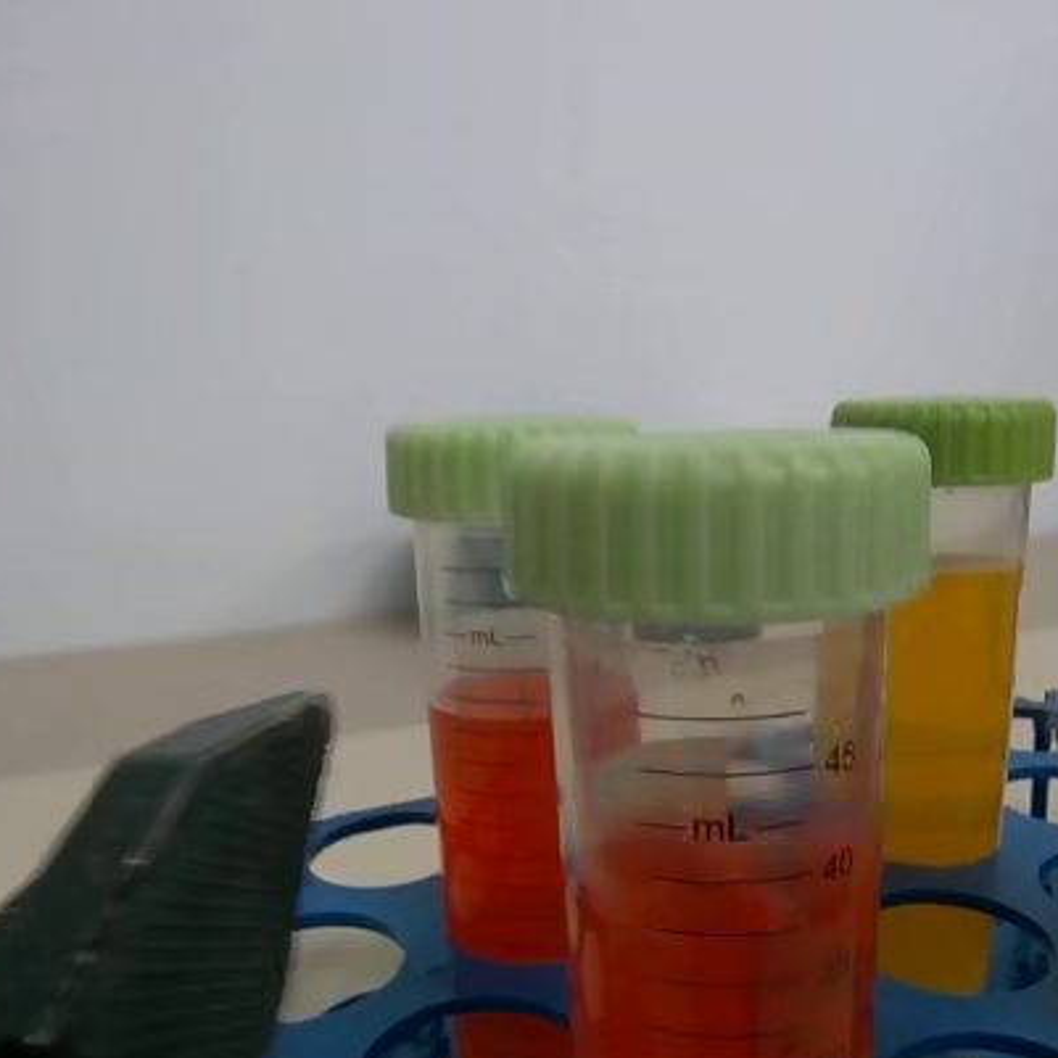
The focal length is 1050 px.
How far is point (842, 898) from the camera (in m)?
0.097
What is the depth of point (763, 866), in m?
0.095
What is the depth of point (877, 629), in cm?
9.4
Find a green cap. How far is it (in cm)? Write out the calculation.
Position in the image: (737, 526)
Edges: (507, 527), (927, 527)
Size in pixels = 927 - 507 = 420 px
Actual size ≈ 3.6 cm
Distance from the camera = focal length × actual size / size in pixels = 1050 × 3.6 / 420 = 9.0 cm
